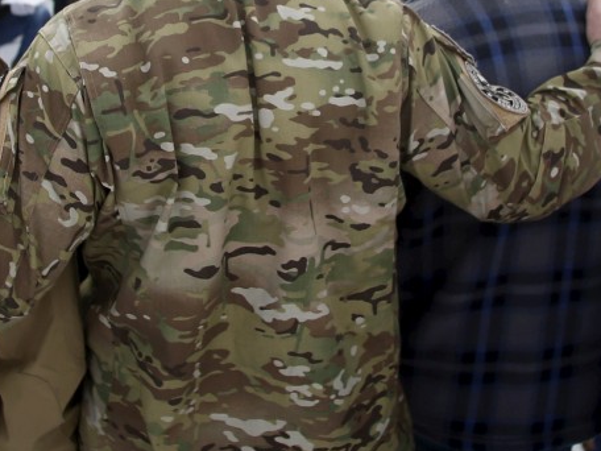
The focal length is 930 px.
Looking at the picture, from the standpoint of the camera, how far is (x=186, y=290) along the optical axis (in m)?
1.36

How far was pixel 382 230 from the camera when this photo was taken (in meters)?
1.46

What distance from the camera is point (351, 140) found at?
4.41 feet

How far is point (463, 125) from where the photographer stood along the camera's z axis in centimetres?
144

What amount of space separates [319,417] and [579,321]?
0.60m

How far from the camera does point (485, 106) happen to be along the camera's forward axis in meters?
1.44

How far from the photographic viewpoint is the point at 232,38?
1266mm

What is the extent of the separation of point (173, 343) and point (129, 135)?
0.34 meters

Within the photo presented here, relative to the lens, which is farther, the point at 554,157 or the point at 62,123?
the point at 554,157

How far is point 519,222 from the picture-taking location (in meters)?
1.70

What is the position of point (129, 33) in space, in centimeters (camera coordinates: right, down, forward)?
(-24, -27, 126)

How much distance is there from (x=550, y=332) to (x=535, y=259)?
15 cm

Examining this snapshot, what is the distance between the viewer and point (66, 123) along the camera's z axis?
4.09 feet

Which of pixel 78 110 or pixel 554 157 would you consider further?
pixel 554 157

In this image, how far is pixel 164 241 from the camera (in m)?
1.34

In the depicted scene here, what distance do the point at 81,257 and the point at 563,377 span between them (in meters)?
0.94

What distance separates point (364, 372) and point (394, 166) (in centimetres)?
36

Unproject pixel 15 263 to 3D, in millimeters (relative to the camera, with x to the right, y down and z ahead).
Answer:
(-392, 51, 1271)

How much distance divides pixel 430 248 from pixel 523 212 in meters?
0.27

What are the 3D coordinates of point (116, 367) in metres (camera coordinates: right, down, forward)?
(-0.29, 0.22, 1.51)
